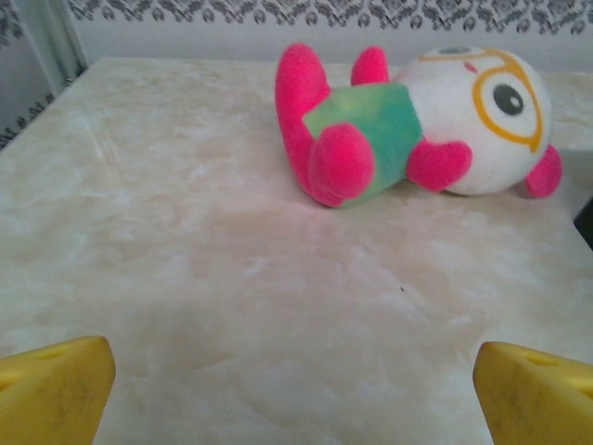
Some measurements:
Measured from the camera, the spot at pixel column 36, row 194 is 10.5 inches away.
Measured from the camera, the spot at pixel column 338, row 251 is 9.1 inches away.
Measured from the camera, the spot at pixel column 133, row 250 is 9.0 inches away.
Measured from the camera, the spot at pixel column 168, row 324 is 7.6 inches away.
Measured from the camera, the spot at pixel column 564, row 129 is 13.2 inches away.
